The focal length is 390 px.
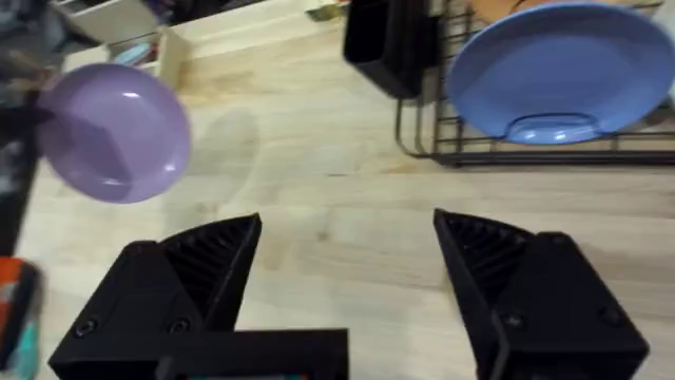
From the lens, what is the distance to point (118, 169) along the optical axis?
501mm

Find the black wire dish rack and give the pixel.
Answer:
(548, 149)

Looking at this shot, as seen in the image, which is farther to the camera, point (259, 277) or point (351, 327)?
point (259, 277)

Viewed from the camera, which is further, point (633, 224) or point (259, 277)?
point (259, 277)

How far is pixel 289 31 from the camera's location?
0.63 m

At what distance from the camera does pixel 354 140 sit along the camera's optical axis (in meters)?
0.53

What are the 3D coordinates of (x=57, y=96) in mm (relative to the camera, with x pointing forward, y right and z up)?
(461, -341, 105)

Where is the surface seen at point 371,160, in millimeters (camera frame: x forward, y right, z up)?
(506, 39, 31)

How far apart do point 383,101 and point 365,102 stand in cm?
2.6

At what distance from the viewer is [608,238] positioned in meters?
0.37

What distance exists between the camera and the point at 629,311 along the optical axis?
350 millimetres

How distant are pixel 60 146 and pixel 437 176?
46.3 centimetres

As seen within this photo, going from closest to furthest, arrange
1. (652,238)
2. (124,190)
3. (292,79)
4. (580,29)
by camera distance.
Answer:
(580,29), (652,238), (124,190), (292,79)

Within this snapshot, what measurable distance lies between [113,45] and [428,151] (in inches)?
27.90

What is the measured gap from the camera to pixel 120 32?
75.6cm

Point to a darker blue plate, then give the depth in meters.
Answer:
(564,68), 0.340 meters

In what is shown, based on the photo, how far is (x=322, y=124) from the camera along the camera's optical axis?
0.56 metres

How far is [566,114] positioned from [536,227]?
0.12 m

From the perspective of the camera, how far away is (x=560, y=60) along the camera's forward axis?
0.34 m
